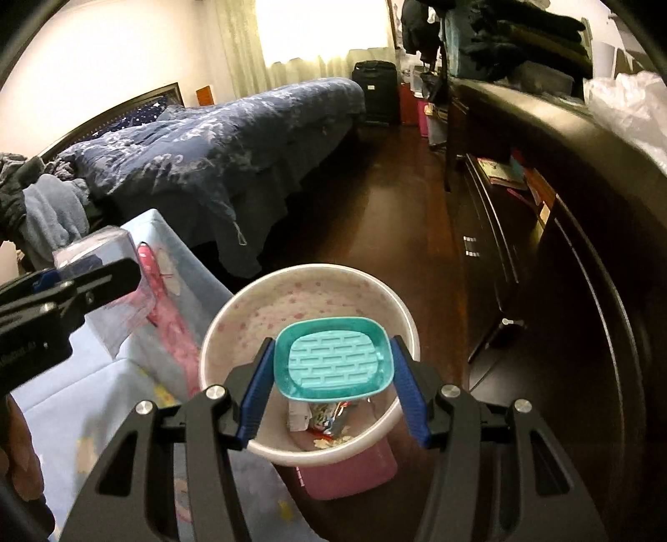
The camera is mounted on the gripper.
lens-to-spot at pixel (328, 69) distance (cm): 217
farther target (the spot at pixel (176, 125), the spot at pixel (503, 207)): spot at pixel (176, 125)
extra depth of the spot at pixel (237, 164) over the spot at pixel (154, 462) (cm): 54
